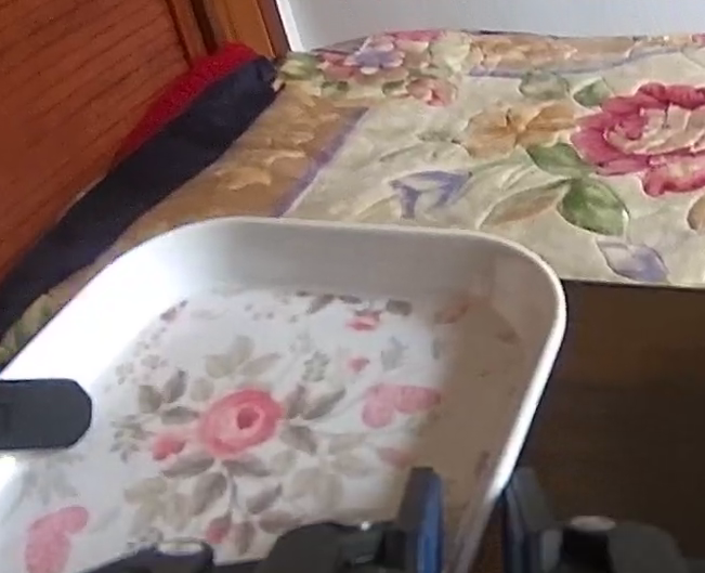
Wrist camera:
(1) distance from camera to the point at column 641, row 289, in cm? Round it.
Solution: 27 cm
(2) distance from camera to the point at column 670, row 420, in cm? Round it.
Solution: 22 cm
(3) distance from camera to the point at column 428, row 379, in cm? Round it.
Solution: 17 cm
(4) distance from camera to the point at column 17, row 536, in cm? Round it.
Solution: 17 cm
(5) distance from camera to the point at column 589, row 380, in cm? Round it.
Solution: 25 cm
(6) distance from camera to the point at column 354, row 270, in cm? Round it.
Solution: 20 cm
